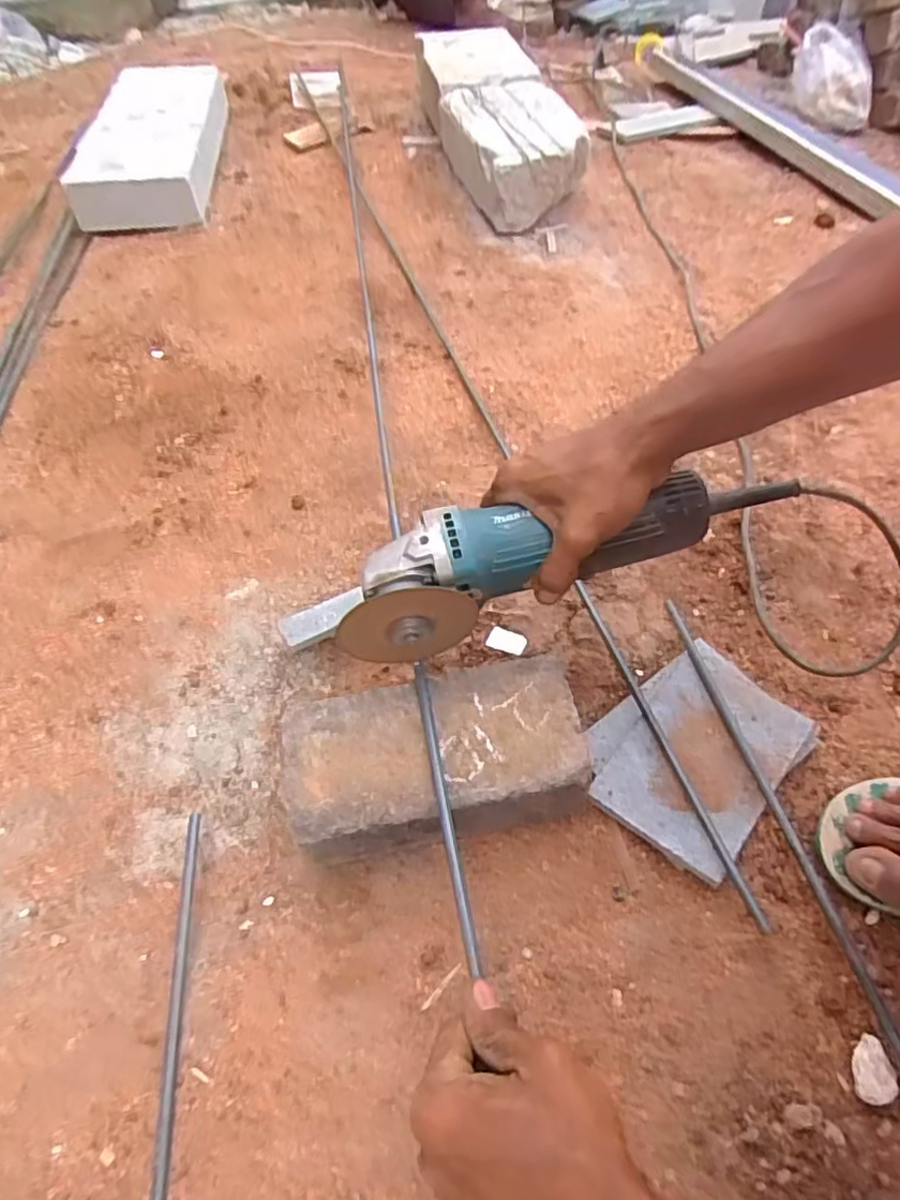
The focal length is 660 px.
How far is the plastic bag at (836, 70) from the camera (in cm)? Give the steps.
Endpoints: (831, 22), (831, 132)
Actual size ≈ 22.2 cm
Apparent size = 132 - 22 = 110 px
Distance from the camera = focal length × actual size / apparent size = 660 × 22.2 / 110 = 133.2 cm
